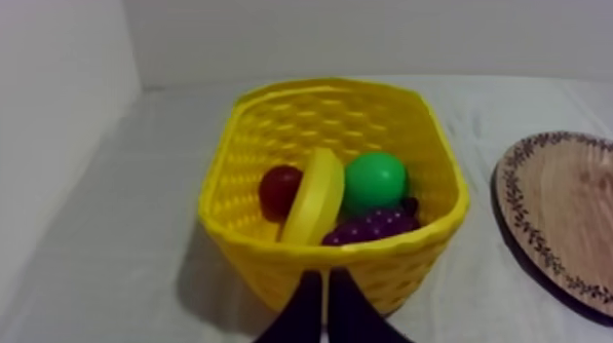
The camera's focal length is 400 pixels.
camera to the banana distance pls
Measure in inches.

12.6 in

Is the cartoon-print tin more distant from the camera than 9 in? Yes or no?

not in view

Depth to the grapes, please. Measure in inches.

11.6 in

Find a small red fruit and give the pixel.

(278, 189)

